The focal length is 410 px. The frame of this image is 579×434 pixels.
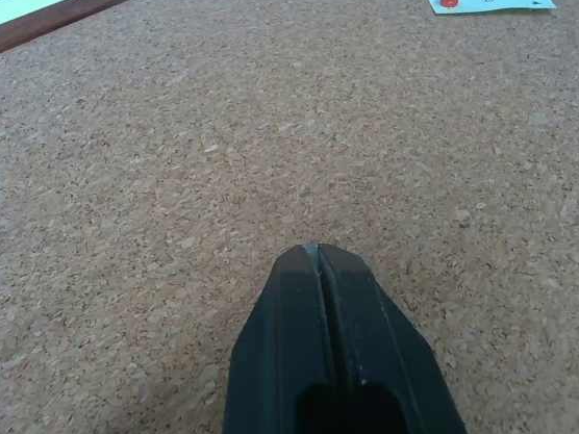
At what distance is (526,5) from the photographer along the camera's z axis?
0.596 feet

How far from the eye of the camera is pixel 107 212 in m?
0.116

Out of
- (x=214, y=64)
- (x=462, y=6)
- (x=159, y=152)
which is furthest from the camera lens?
(x=462, y=6)

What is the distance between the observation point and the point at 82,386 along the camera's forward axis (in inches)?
3.48

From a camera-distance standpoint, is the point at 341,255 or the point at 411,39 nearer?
the point at 341,255

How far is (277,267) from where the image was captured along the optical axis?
9.1 centimetres

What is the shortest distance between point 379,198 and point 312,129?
0.112ft

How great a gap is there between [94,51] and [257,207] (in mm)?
105

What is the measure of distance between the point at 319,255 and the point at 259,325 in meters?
0.025

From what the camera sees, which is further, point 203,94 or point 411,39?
point 411,39

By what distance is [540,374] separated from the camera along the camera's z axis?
9.1 centimetres

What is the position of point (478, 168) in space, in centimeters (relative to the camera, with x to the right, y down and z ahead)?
(5.8, -1.5, 12.6)

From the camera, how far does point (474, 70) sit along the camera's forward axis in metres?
0.154

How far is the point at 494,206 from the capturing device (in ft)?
0.384

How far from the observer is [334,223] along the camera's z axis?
11.4 cm

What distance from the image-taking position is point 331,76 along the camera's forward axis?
0.152 metres

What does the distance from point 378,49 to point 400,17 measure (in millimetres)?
28

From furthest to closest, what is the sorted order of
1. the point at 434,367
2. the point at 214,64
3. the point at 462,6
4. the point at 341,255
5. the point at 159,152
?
the point at 462,6
the point at 214,64
the point at 159,152
the point at 341,255
the point at 434,367

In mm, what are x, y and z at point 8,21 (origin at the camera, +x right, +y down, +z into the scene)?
(-121, -85, 172)

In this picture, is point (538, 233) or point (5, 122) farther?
point (5, 122)

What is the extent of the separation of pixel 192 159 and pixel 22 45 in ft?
0.341

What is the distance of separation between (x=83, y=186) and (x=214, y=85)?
5.9 centimetres

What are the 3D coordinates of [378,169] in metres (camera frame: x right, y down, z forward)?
(0.027, -0.015, 0.125)
